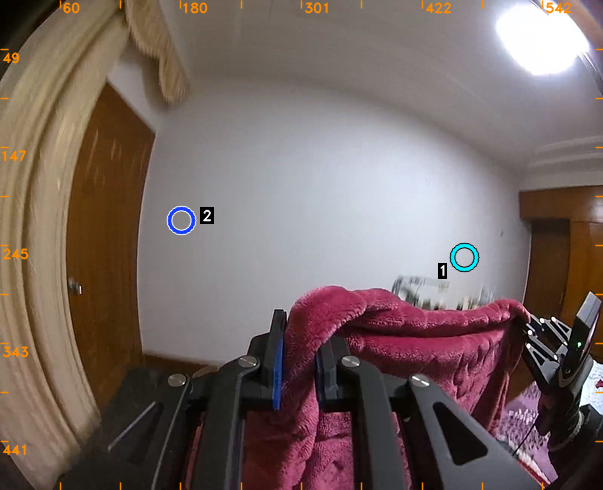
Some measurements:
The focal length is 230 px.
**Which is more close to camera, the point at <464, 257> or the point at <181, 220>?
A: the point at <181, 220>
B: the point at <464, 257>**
A

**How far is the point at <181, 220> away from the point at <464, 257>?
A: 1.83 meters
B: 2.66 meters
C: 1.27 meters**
B

